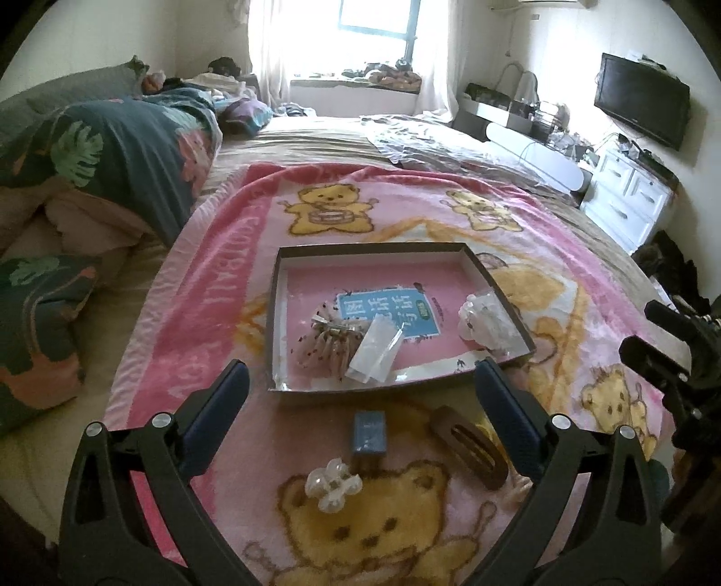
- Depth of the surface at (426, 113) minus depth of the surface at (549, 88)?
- 0.79 meters.
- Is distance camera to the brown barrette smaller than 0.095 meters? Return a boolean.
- False
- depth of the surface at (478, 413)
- 0.26 meters.
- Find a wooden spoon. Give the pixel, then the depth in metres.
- No wooden spoon visible.
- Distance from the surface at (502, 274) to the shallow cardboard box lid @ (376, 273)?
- 0.23 meters.
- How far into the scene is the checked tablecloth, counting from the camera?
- No checked tablecloth visible.
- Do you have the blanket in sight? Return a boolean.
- True
